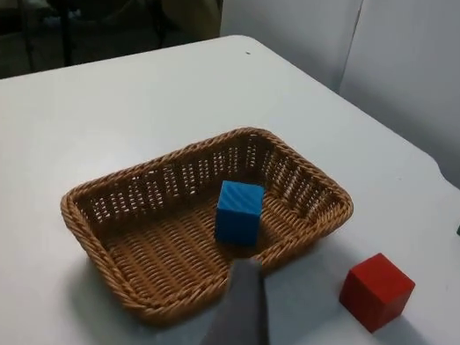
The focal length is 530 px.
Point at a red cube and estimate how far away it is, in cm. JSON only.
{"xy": [376, 292], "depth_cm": 53.5}
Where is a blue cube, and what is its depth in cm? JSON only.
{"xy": [239, 208], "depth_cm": 59.1}
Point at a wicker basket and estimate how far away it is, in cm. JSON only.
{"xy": [141, 219], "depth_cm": 63.9}
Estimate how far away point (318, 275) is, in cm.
61.1
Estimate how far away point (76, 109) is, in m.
0.831
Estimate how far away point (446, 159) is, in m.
0.859
